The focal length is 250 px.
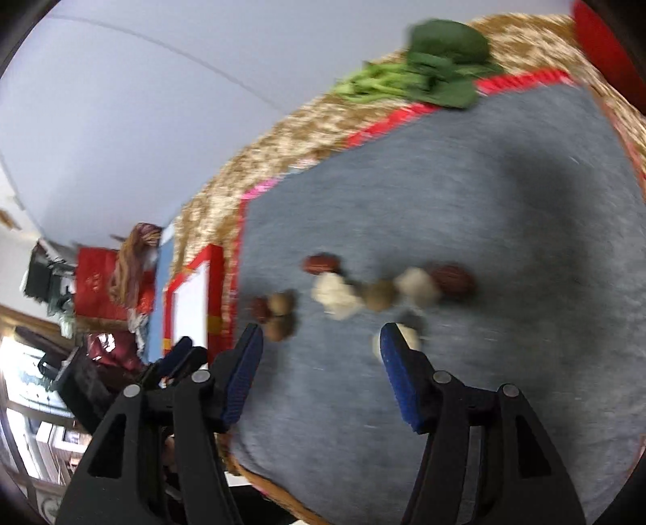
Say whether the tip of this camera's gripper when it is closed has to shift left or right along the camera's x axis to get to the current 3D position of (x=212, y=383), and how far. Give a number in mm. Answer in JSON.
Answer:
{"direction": "left", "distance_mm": 37}

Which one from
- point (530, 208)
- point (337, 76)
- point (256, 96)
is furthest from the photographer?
point (256, 96)

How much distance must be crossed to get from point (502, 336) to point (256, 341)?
0.135 metres

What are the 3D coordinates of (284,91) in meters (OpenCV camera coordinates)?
(-0.051, -0.245, 0.280)

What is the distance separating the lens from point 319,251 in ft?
0.731

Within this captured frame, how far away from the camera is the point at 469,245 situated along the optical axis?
13.7 cm

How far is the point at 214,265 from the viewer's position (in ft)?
1.095

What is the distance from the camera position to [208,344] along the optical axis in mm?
283

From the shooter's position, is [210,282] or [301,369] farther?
[210,282]

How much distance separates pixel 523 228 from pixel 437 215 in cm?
6.1

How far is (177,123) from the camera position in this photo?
316 mm

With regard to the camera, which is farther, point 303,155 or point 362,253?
point 303,155

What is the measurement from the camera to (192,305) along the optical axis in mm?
405

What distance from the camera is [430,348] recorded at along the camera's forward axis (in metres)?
0.142

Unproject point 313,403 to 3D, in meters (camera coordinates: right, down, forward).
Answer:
(-0.006, 0.112, 0.186)

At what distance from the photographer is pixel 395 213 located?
178 mm

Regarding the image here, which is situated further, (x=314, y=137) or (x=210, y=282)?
(x=210, y=282)

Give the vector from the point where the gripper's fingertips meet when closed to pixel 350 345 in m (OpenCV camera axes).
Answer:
(0.021, 0.022, 0.052)

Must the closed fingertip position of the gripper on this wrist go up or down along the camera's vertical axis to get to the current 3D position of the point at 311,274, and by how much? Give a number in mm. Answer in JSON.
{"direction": "up", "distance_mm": 31}

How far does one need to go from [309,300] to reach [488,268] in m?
0.148

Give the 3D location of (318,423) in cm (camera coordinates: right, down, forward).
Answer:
(-0.1, 12.7, 17.4)

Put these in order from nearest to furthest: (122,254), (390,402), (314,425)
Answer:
(390,402), (314,425), (122,254)

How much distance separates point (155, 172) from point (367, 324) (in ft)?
1.794

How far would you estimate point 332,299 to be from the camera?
187 mm

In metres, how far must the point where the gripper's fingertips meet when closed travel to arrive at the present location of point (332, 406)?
0.083

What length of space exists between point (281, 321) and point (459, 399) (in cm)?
18.0

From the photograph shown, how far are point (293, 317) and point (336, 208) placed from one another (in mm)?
106
